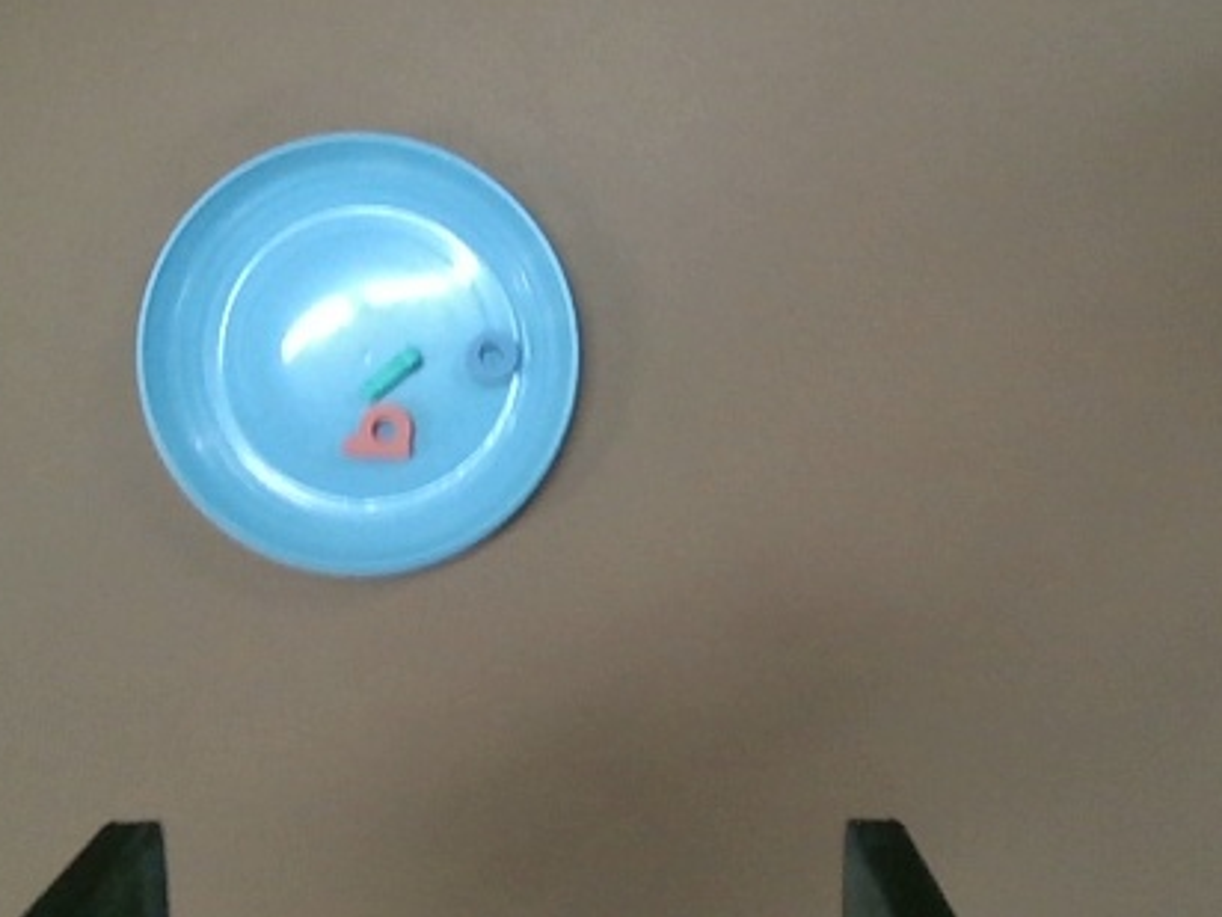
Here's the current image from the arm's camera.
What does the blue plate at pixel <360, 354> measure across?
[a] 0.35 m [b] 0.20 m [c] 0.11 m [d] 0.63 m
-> b
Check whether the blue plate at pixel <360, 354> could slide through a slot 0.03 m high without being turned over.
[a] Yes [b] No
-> a
